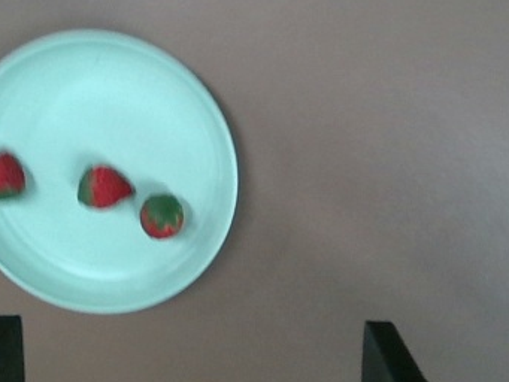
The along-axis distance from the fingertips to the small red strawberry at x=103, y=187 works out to 24.2 cm.
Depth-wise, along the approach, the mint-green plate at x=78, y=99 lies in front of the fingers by 25.8 cm.
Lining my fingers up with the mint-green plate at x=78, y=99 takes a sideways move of 9.9 cm left.
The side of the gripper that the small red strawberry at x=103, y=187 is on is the left.
